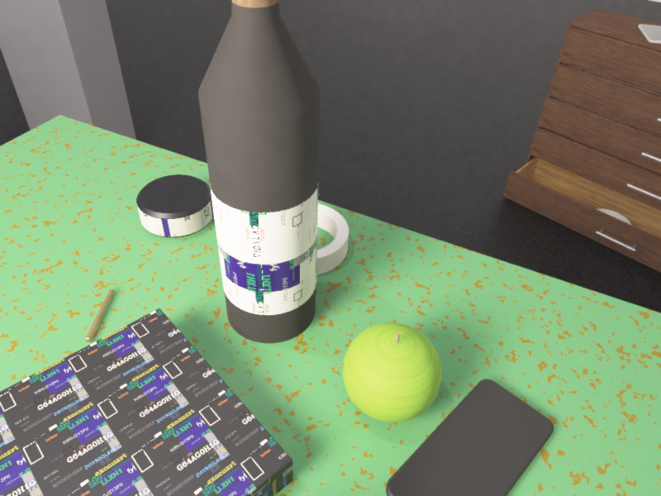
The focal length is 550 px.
greater camera distance (the can at column 175, row 206, the phone at column 475, row 447)	the can
the spot at column 538, row 107 depth estimate	2625 mm
the phone at column 475, row 447 / the can at column 175, row 206 distance	397 mm
the spot at column 35, row 8 range from camera	1675 mm
the spot at column 451, row 153 distance from viewpoint	2285 mm
the spot at column 150, row 454 depth estimate	398 mm
the spot at column 265, row 293 range from camera	475 mm
the spot at column 78, row 431 distance to camera	409 mm
